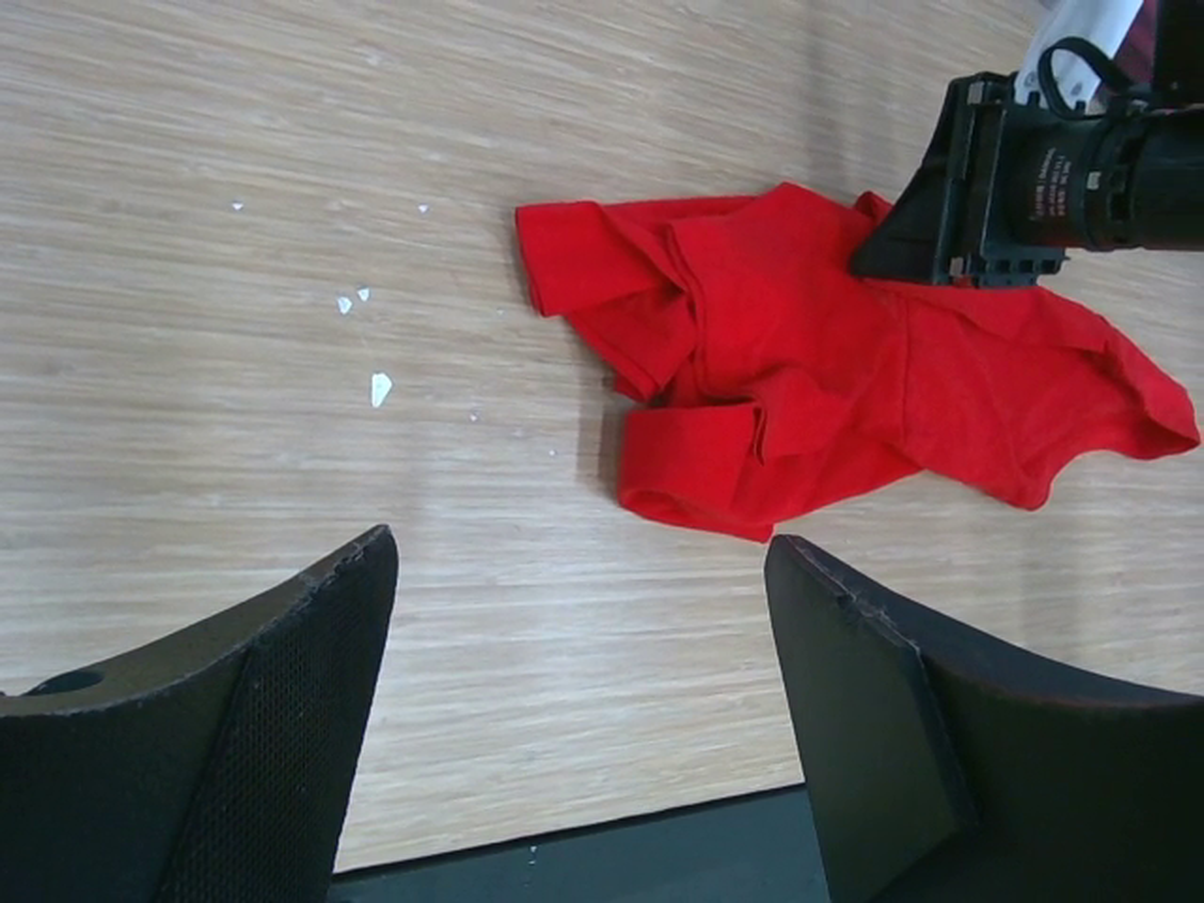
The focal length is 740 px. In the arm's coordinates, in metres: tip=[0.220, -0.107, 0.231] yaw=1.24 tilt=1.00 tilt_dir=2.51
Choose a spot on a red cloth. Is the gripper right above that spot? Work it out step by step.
Red cloth: pixel (800, 384)
Spot straight below the gripper: (393, 520)
Gap right in the image: about 0.213 m
Gap up in the image: about 0.073 m
Image right, in the arm's axes = (cos(yaw), sin(yaw)) = (cos(1.24), sin(1.24)) = (0.325, 0.946)
Image up, in the arm's axes = (-sin(yaw), cos(yaw)) = (-0.946, 0.325)
Move = gap right * image right + gap up * image up = 0.213 * (0.325, 0.946) + 0.073 * (-0.946, 0.325) = (0.000, 0.225) m
Target = tip + move = (0.220, -0.107) + (0.000, 0.225) = (0.220, 0.118) m
Length of the move = sqrt(0.000^2 + 0.225^2) = 0.225 m
Lined up (within 0.02 m)? 0.225 >= 0.02, so no
